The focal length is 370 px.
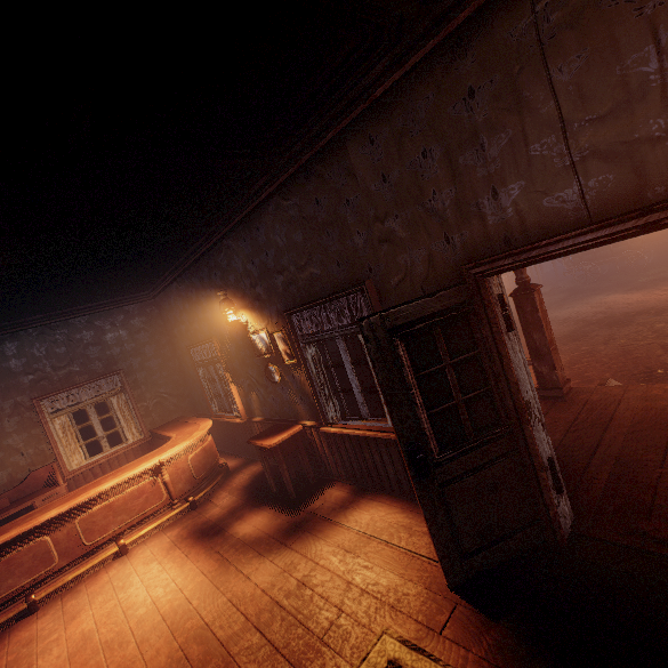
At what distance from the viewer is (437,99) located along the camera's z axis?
257cm

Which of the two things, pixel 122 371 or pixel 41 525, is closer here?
pixel 41 525

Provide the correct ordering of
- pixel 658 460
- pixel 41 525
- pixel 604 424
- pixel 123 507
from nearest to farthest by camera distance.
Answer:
pixel 658 460
pixel 604 424
pixel 41 525
pixel 123 507

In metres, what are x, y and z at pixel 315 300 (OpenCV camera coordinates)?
(-0.21, -0.38, 4.13)

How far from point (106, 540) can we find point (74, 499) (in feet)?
2.41

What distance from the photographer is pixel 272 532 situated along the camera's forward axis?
4.42 meters

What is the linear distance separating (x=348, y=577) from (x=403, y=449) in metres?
1.52

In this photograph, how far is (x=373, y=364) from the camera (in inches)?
104

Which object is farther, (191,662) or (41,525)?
(41,525)

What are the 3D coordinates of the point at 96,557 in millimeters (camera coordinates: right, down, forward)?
(-3201, 3009, 5019)

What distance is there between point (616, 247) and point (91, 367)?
20839mm

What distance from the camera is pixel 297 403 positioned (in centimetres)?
531

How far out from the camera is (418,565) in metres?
3.16

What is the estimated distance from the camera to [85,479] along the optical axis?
7322mm

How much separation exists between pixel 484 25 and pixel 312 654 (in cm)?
442

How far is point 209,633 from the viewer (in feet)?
10.6

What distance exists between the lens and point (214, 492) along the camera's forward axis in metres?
6.13

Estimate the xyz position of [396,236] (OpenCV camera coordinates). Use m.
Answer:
(0.55, -0.86, 3.18)

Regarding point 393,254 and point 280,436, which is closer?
point 393,254

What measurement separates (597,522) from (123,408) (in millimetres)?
8255

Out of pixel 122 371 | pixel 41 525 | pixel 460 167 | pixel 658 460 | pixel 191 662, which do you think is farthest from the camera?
pixel 122 371

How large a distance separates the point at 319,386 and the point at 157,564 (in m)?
2.97

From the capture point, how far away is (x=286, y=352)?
505cm
